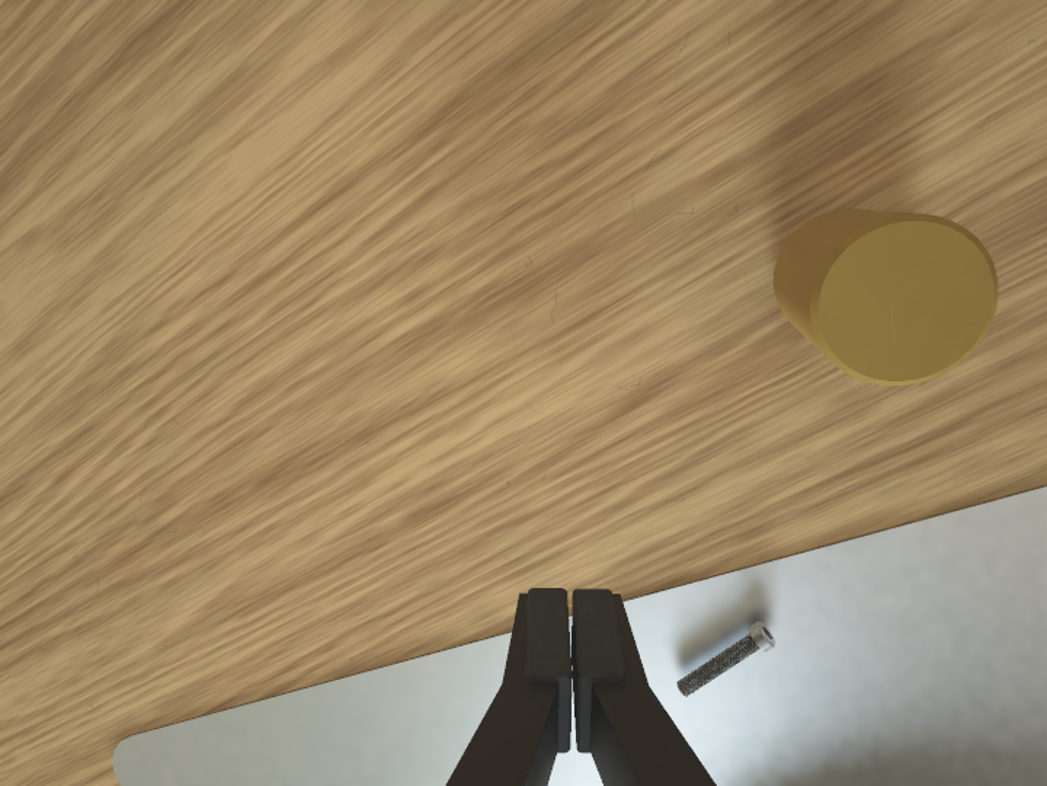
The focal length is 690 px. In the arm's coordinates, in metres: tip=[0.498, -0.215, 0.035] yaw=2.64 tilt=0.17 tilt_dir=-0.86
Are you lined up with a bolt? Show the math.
Bolt: at (727, 658)
Where the gripper would land: (584, 552)
Gap right in the image ≈ 0.033 m
Gap up in the image ≈ -0.021 m
Image right, in the arm's axes = (cos(yaw), sin(yaw)) = (cos(2.64), sin(2.64)) = (-0.877, 0.481)
Image up, in the arm's axes = (-sin(yaw), cos(yaw)) = (-0.481, -0.877)
Move = gap right × image right + gap up × image up = 0.033 × (-0.877, 0.481) + (-0.021) × (-0.481, -0.877) = (-0.019, 0.034) m
Goal = tip + move = (0.498, -0.215) + (-0.019, 0.034) = (0.479, -0.181) m
Distance to move = √((-0.019)² + 0.034²) = 0.039 m
Lined up (within 0.02 m)? 0.039 ≥ 0.02, so no
